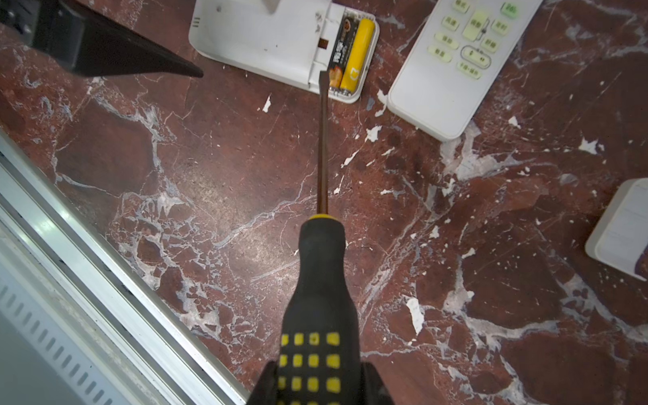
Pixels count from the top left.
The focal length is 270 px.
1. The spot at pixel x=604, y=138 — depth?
7.4 inches.
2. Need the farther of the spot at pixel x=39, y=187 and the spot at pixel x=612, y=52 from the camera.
The spot at pixel x=39, y=187.
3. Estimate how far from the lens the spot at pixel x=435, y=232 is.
8.0 inches.
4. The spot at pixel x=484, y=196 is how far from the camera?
7.8 inches.
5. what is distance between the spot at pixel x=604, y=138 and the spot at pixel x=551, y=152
1.2 inches.
